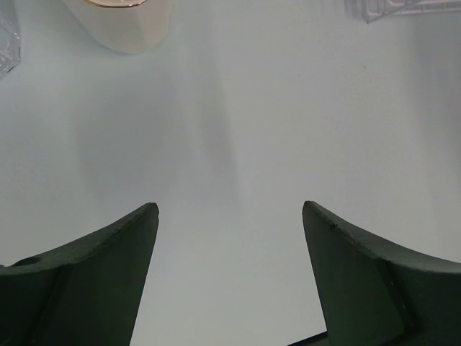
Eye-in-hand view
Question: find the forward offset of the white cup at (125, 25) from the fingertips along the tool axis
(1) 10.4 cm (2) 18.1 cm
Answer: (1)

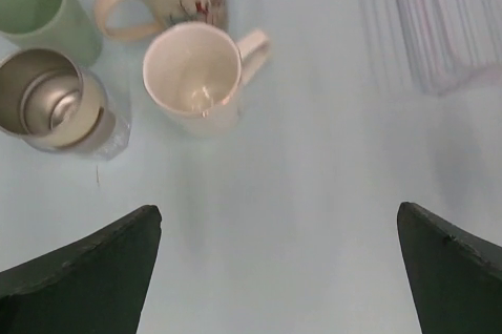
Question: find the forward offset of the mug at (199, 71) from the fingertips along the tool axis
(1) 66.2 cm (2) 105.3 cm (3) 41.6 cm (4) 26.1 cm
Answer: (4)

